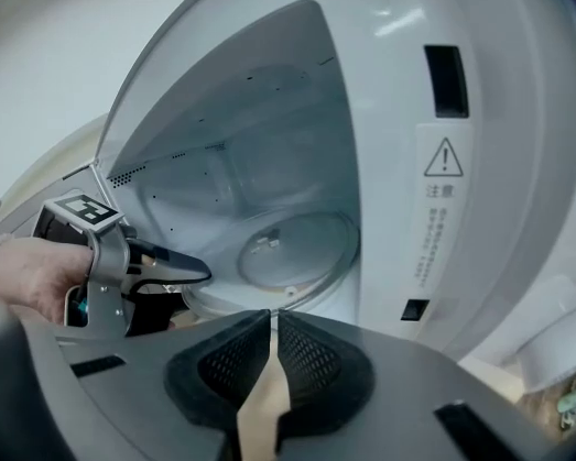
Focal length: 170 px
Check which of the surface at column 185, row 169 and the surface at column 224, row 196 is farther from the camera. -> surface at column 224, row 196
Distance of the surface at column 132, row 196 from the lens, in inches? Roughly is fine. Just the number. -> 7
Depth ordering question: the surface at column 165, row 212 in front of the surface at column 394, row 107 relative to the camera? Reply YES or NO. -> NO
How far is the surface at column 185, row 169 away from the surface at column 313, row 141, in inches? Roughly is fine. Just the number. -> 10
Find the distance between the surface at column 335, row 165 and the camera. In inches, please. Roughly is fine. Just the number. -> 11
What depth does the camera see the surface at column 313, row 141 at, in inches? Roughly is fine. Just the number. -> 11
Distance, the surface at column 224, row 196 to the surface at column 394, row 107, in inches? Roughly is fine. Just the number. -> 15
